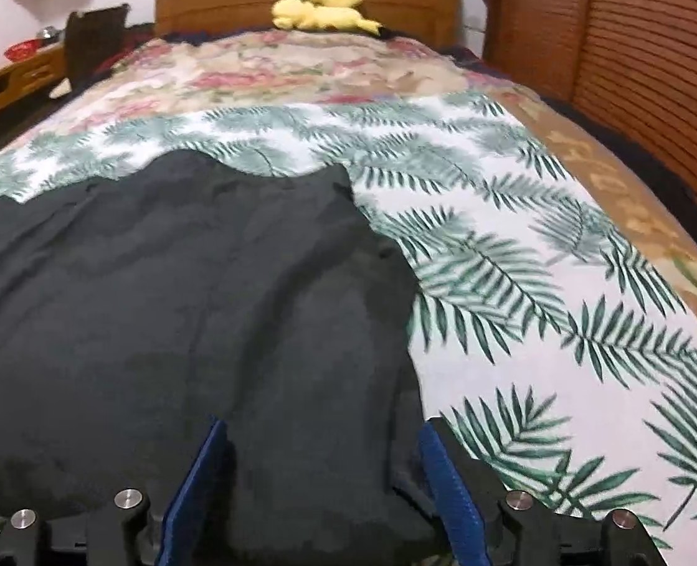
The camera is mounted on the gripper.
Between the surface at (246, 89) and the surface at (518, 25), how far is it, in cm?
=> 105.1 cm
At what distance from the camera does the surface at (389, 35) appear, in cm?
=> 144.2 cm
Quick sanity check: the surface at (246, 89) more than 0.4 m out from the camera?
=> yes
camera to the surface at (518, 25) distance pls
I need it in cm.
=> 109.4 cm
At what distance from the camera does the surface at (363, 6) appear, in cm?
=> 147.9 cm
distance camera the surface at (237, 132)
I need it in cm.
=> 53.4 cm
